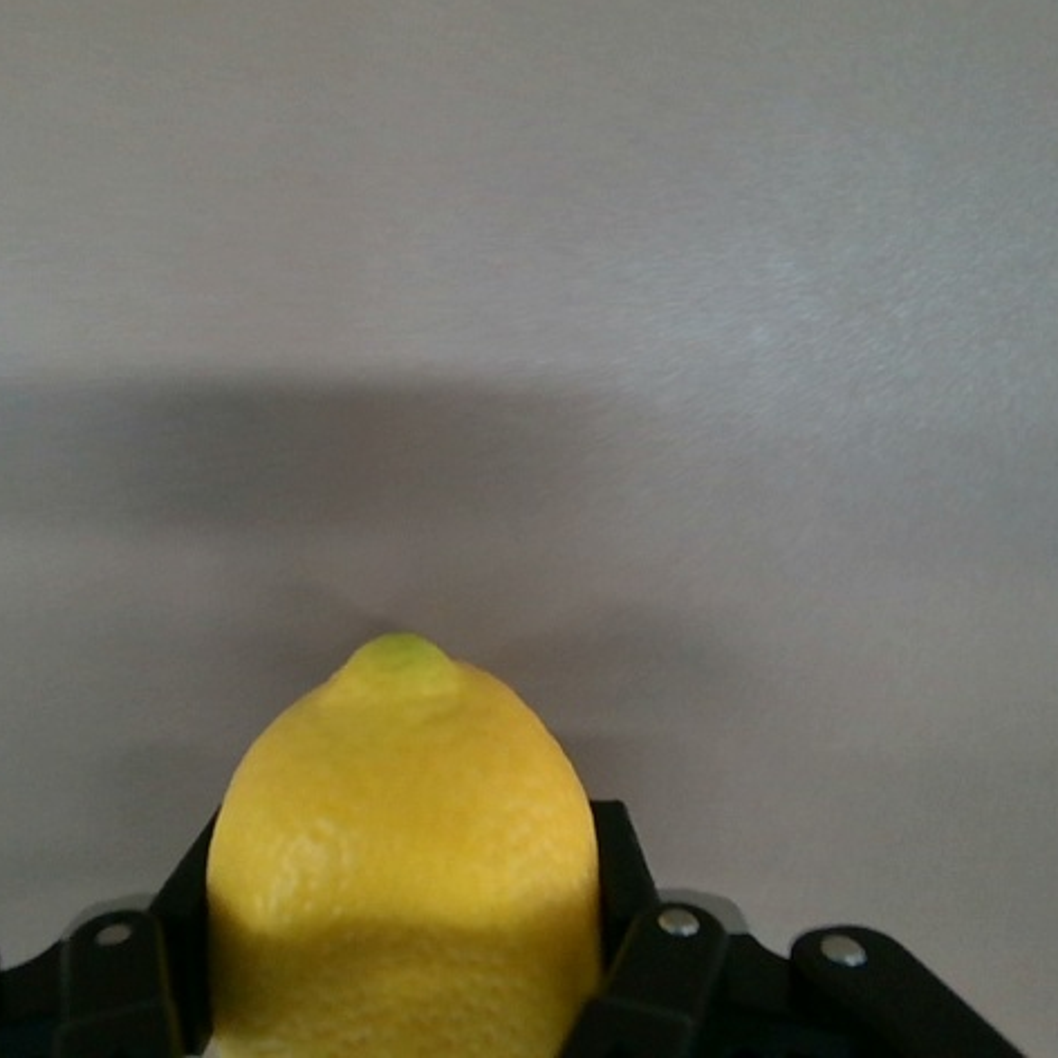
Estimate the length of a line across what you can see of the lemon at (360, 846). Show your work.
True span: about 5.6 cm
Endpoints: (211, 846), (595, 846)
Span in pixels = 595 - 211 = 384 px
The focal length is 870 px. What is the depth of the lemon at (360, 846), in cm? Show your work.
Depth = focal length * true span / span in pixels = 870 * 5.6 / 384 = 12.7 cm
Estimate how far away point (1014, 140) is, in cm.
16.0
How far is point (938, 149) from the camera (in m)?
0.161
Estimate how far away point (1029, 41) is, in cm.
15.7
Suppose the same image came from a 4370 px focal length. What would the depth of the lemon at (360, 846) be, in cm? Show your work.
Depth = focal length * true span / span in pixels = 4370 * 5.6 / 384 = 63.7 cm
